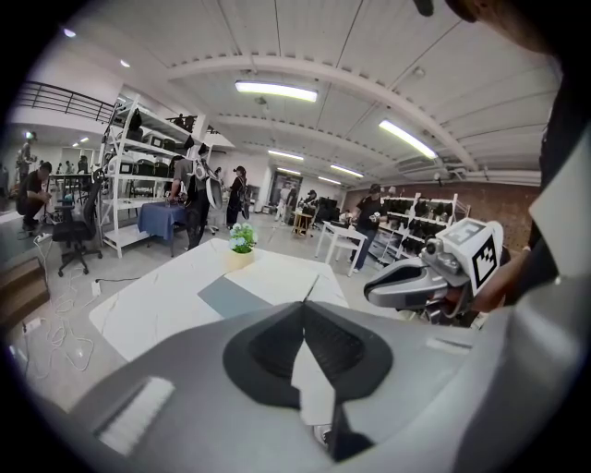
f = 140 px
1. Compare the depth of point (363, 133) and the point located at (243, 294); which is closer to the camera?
The point located at (243, 294)
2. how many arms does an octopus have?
Eight
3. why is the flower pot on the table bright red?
It isn't red, the pot is yellowish.
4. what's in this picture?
A fisheye view over a gripper's dark fingers shows a white table with a small potted plant, in a busy workshop with shelves and several people.
